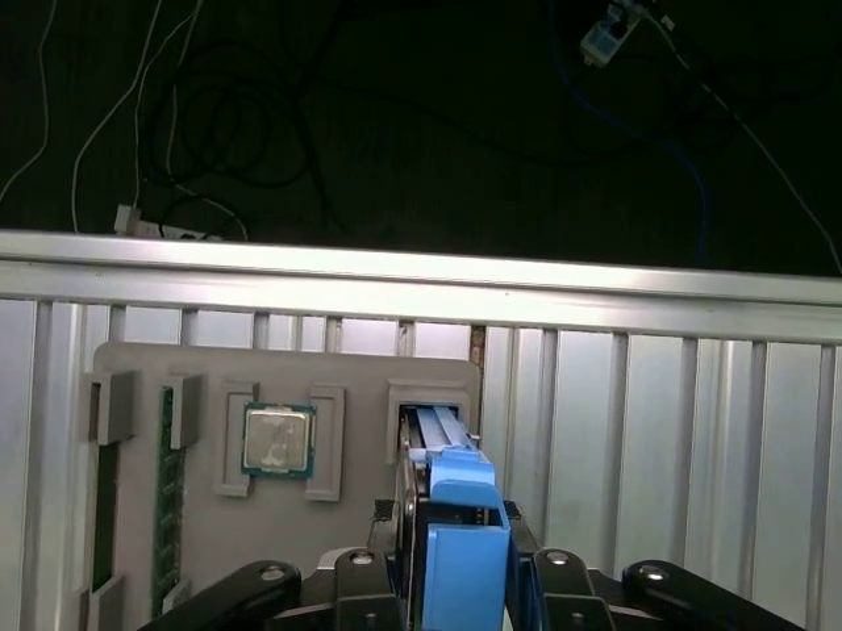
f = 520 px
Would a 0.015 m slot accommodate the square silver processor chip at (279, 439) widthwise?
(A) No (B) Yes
A
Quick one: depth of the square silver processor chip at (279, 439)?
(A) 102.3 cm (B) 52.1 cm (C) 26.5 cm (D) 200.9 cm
C
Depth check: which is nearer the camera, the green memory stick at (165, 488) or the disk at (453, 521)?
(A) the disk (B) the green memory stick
A
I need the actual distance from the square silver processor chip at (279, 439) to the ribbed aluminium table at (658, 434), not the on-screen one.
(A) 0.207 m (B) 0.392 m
A
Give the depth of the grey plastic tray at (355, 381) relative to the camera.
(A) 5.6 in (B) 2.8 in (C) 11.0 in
C
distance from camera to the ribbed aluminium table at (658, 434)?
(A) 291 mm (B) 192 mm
A
